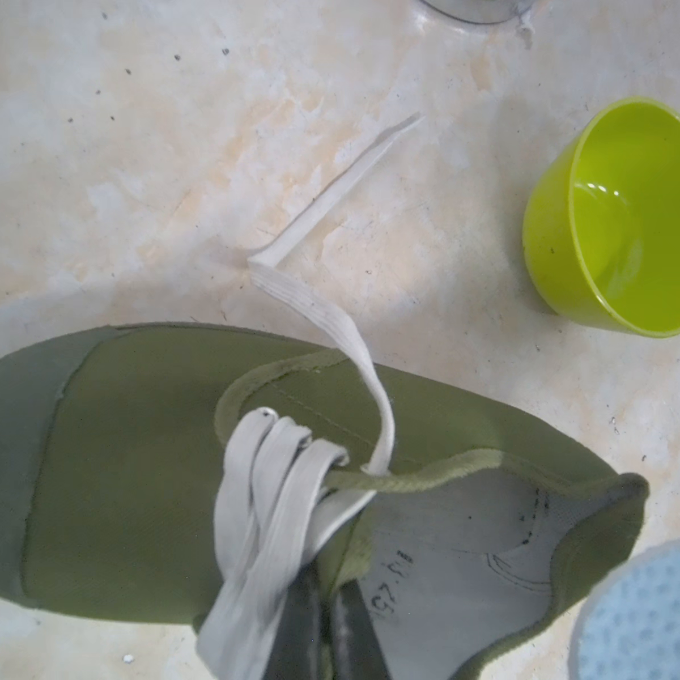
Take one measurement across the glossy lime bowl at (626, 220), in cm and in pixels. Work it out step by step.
Real size ≈ 10.7 cm
Edges: (609, 328), (649, 100)
Size in pixels = √((649 − 609)² + (328 − 100)²) = 231 px
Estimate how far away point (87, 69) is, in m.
0.165
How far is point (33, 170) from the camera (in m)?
0.158
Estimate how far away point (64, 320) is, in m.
0.159
